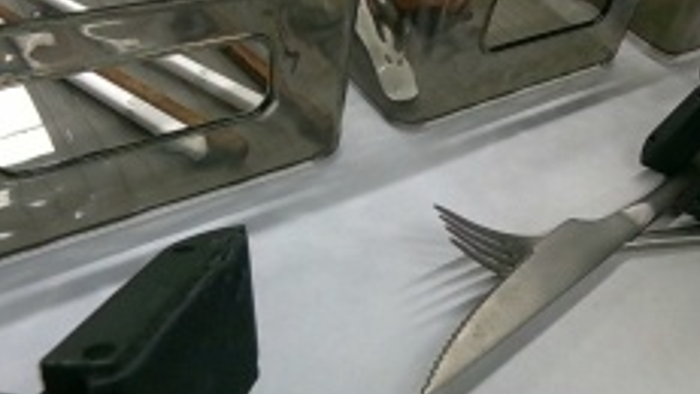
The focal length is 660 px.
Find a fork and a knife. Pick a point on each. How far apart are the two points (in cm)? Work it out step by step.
Fork: pixel (492, 247), depth ≈ 24.1 cm
Knife: pixel (580, 243), depth ≈ 24.0 cm
Gap in the image plane ≈ 3.2 cm
Depth gap = 24.1 - 24.0 = 0.1 cm
Straight-line distance = √(gap in the image plane² + depth gap²) = √(3.2² + 0.1²) = 3.2 cm
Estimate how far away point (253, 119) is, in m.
0.221
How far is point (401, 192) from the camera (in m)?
0.255
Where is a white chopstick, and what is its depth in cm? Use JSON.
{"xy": [225, 86], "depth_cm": 26.1}
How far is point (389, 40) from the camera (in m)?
0.261
